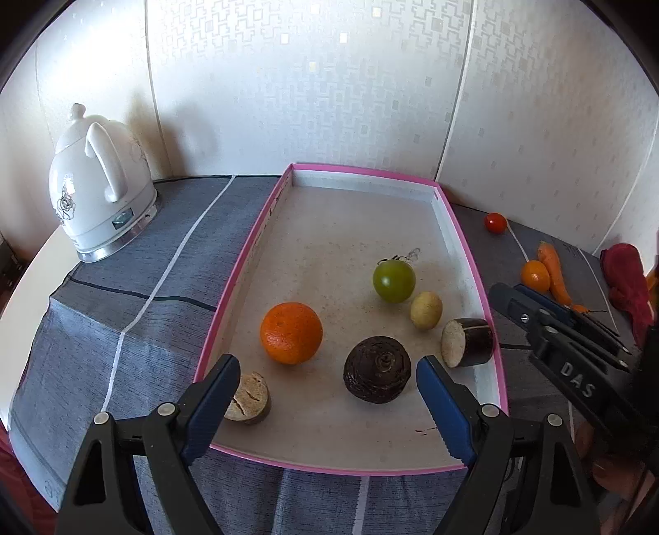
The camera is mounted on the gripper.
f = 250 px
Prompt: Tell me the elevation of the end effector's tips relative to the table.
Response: Roughly 3.6 cm.

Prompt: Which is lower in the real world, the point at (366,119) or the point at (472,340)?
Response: The point at (472,340).

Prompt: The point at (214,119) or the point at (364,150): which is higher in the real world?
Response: The point at (214,119).

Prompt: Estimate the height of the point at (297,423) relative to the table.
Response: Roughly 0.0 cm.

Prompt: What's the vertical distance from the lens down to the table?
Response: Roughly 16.0 cm.

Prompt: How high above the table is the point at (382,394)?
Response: Roughly 1.9 cm.

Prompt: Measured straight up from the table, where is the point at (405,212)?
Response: Roughly 0.0 cm.

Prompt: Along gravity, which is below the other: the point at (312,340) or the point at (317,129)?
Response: The point at (312,340).

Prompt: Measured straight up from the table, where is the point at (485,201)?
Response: Roughly 1.6 cm.

